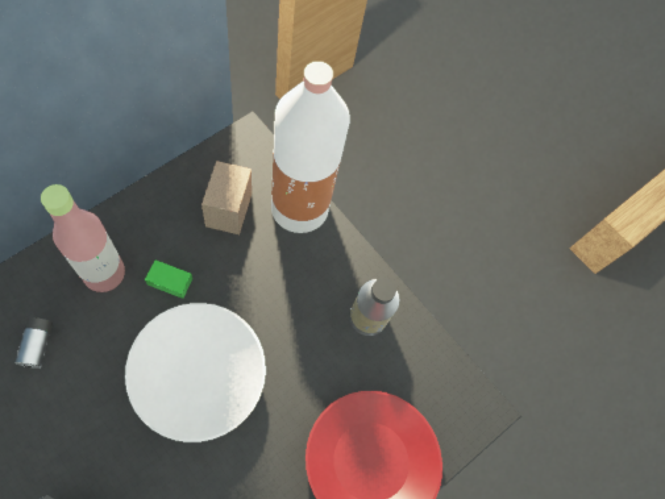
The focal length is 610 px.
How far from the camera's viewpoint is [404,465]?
0.799 meters

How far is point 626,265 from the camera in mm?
1986

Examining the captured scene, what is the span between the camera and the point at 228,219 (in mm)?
860

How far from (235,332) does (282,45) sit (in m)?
1.264

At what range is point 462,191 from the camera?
2026 millimetres

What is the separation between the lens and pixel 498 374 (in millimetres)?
1799

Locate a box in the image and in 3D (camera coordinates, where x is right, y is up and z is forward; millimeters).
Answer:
(227,198), at (-147, 72, 840)

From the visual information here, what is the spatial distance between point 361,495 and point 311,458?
79 millimetres

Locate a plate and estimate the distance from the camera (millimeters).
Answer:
(374, 462), 796 millimeters

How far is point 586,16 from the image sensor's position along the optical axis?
2.387 m

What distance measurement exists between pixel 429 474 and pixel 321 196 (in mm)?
382

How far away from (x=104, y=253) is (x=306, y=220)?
0.282 meters

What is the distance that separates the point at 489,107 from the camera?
2.171m

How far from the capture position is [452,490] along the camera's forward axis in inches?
65.33

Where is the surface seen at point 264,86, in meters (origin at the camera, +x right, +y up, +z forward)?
(-0.240, 0.567, 2.105)

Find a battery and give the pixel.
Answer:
[33,342]

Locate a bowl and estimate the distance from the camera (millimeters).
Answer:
[195, 373], 812 millimeters

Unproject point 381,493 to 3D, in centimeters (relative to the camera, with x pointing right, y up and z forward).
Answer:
(6.0, -30.7, 78.2)
